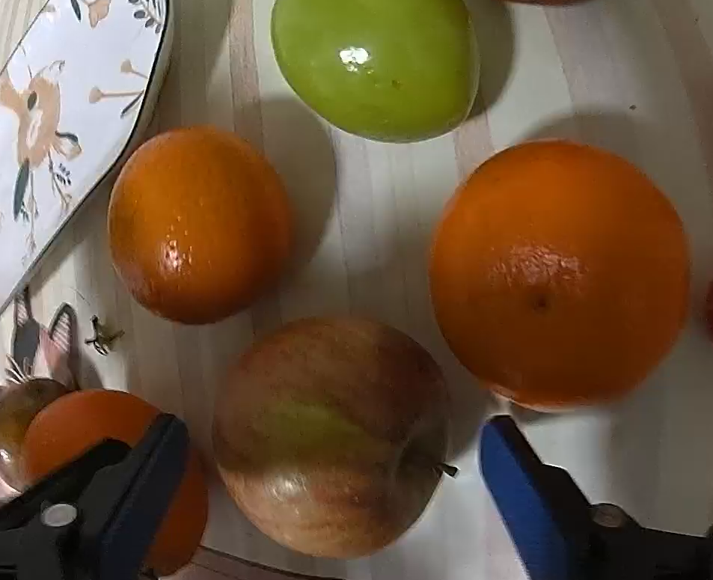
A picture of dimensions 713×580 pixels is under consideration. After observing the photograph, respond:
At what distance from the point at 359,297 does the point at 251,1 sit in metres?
0.127

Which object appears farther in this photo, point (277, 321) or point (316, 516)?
point (277, 321)

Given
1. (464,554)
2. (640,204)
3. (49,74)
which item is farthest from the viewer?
(49,74)

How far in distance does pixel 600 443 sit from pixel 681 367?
32 millimetres

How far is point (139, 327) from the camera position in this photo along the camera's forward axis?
188 millimetres

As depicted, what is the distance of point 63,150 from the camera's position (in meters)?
0.203

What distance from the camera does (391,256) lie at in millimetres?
139

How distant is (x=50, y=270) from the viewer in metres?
0.220

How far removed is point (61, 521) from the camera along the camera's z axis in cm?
6.0

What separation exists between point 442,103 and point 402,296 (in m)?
0.060

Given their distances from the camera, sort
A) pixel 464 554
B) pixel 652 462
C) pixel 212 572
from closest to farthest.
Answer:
pixel 652 462, pixel 464 554, pixel 212 572

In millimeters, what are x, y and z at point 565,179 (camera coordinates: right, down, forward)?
(40, -21, 81)

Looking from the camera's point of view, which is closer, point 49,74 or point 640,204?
point 640,204

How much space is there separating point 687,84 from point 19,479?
0.989 feet

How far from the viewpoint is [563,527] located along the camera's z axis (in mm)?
68

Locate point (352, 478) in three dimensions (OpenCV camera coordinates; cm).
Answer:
(0.0, 4.0, 9.3)

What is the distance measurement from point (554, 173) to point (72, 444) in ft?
0.513

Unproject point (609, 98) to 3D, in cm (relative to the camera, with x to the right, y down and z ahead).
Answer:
(7.2, -5.4, 10.9)

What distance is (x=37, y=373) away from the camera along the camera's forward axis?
0.236 meters

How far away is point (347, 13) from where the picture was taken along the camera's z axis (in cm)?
8.9

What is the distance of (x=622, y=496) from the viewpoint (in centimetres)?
11.0

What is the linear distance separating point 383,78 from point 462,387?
0.284 feet

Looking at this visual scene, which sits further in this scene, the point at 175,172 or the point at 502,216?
the point at 175,172
